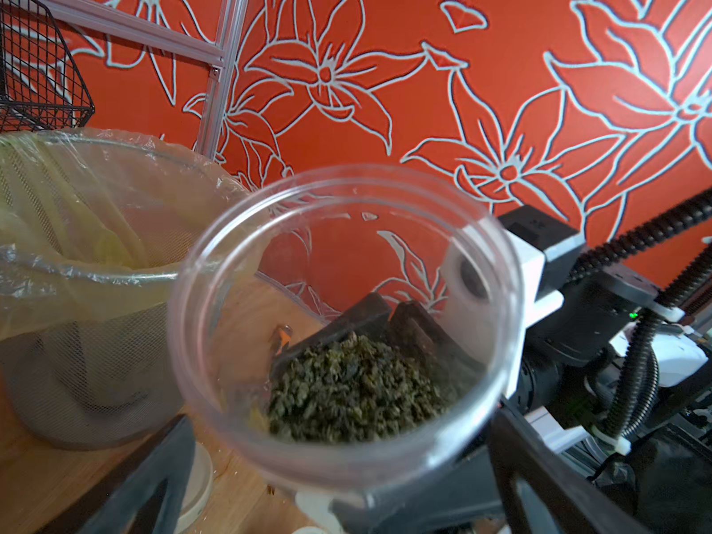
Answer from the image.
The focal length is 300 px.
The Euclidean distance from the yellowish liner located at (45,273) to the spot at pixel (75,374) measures 0.190 metres.
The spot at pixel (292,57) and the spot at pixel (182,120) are 0.282 metres apart.
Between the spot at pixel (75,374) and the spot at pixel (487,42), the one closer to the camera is the spot at pixel (75,374).
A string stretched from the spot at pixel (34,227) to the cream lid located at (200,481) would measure 0.318 metres.
